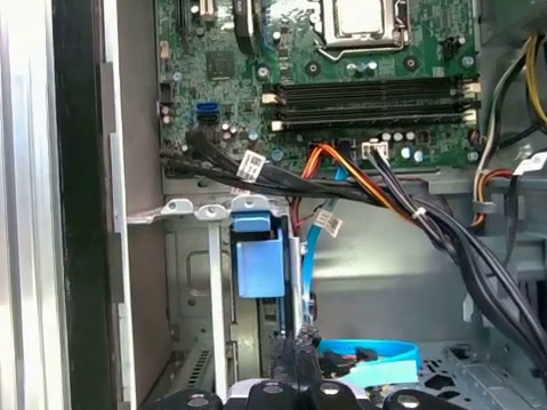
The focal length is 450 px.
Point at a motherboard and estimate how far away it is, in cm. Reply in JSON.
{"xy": [314, 19], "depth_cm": 34.6}
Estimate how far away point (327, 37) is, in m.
0.344
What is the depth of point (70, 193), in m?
0.195
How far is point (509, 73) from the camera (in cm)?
33.4
